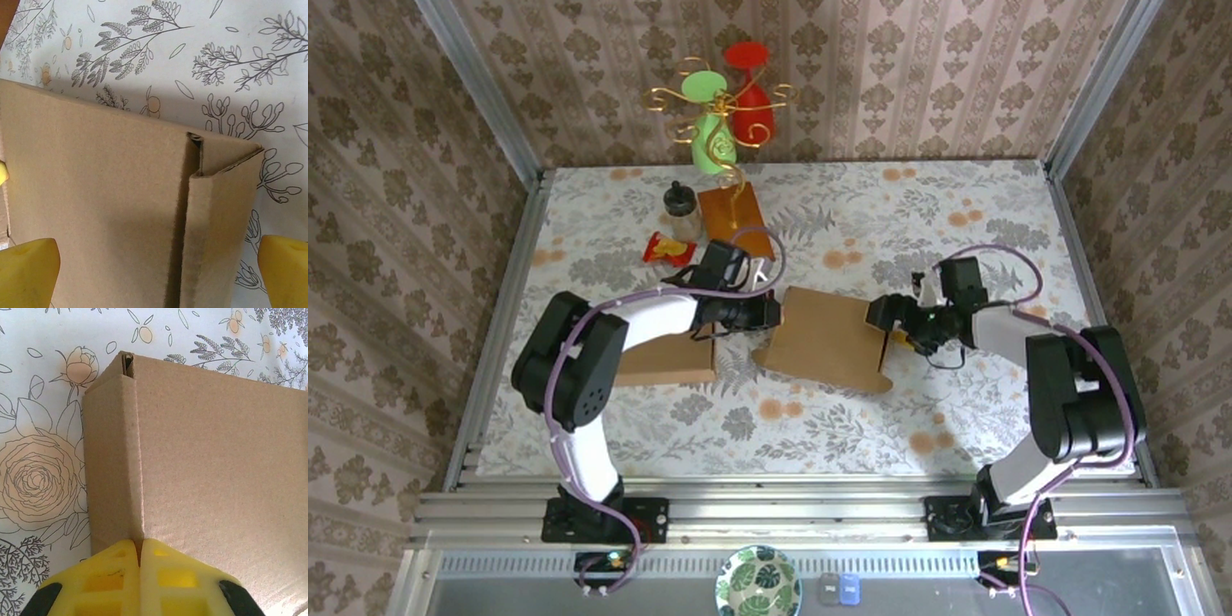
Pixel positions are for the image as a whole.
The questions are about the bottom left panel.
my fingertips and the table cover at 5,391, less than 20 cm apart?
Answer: yes
